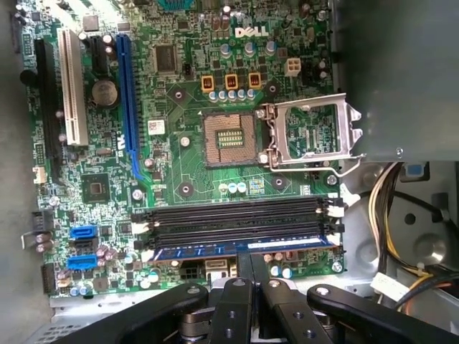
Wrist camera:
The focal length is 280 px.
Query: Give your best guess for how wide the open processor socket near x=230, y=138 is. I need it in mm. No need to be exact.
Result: 40 mm
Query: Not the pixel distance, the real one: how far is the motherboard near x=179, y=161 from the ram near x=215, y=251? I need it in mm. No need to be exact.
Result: 76 mm
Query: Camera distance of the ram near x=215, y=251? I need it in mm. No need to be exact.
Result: 209 mm
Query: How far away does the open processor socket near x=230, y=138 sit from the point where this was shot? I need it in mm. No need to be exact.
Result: 226 mm
